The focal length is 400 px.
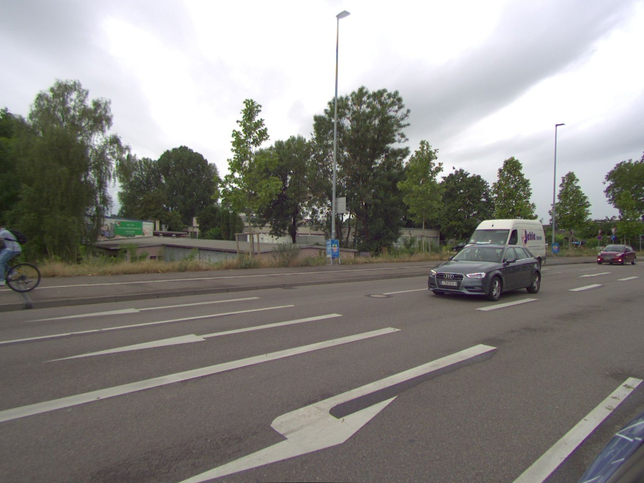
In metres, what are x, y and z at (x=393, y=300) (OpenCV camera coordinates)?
(1.72, 1.39, 9.82)

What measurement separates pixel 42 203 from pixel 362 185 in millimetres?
29234

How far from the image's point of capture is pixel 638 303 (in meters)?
9.91

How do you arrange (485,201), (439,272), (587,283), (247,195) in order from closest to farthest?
1. (439,272)
2. (587,283)
3. (247,195)
4. (485,201)

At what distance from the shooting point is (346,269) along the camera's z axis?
17.7 metres

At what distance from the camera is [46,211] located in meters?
33.1

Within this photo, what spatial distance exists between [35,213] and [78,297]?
107ft

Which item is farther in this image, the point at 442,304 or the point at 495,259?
the point at 495,259

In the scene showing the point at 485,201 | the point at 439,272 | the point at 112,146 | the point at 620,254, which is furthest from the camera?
the point at 485,201

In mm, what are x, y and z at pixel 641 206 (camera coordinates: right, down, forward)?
(48559, -5161, 62517)

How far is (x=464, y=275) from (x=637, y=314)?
347cm

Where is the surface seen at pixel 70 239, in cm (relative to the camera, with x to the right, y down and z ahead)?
(-2163, -19, 3354)

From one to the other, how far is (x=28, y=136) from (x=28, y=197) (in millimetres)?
6320

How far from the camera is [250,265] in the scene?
1684cm

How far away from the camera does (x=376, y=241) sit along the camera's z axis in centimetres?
4117

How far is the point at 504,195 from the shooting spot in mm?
34976

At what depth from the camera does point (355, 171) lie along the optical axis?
3945cm

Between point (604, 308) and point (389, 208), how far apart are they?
30782mm

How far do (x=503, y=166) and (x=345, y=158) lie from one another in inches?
558

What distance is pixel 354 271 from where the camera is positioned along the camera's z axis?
17.0m

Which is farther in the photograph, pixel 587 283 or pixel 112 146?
pixel 112 146

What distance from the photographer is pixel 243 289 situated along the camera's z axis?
1174 centimetres
